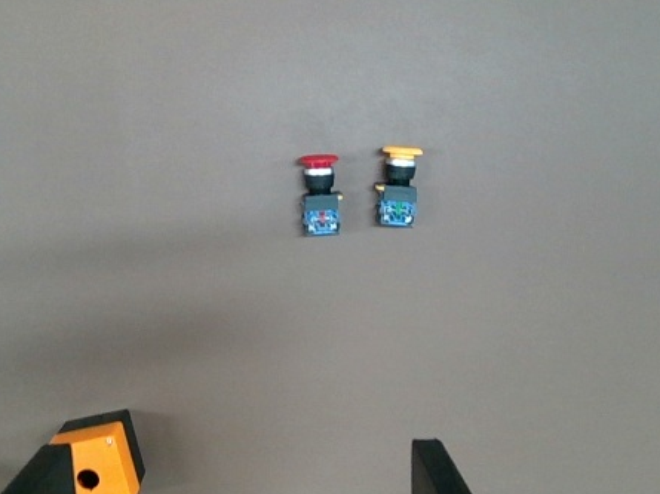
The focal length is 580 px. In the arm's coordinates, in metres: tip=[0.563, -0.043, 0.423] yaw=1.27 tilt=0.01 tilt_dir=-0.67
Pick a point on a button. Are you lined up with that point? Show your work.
Button: at (318, 192)
Where the gripper would land: (267, 248)
Offset right in the picture: about 0.051 m
Offset up in the picture: about 0.058 m
Picture right, in the arm's axes = (cos(yaw), sin(yaw)) = (cos(1.27), sin(1.27)) = (0.296, 0.955)
Picture up, in the arm's axes = (-sin(yaw), cos(yaw)) = (-0.955, 0.296)
Move = offset right * picture right + offset up * picture up = 0.051 * (0.296, 0.955) + 0.058 * (-0.955, 0.296) = (-0.040, 0.066) m
New position = tip + move = (0.563, -0.043) + (-0.040, 0.066) = (0.523, 0.023) m
Distance to move = sqrt((-0.040)^2 + 0.066^2) = 0.077 m
Lined up (within 0.02 m)? 0.077 >= 0.02, so no
